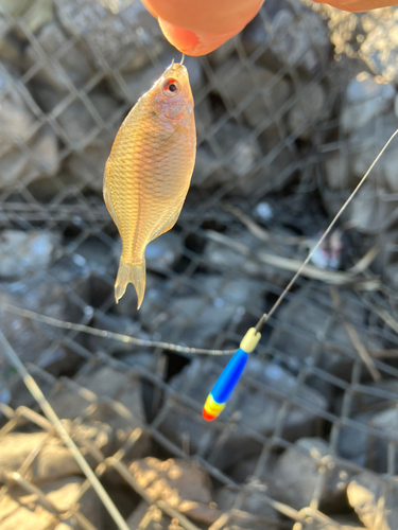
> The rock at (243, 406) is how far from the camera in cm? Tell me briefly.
The range from the camera to the rock at (243, 406) is 41.1 centimeters.
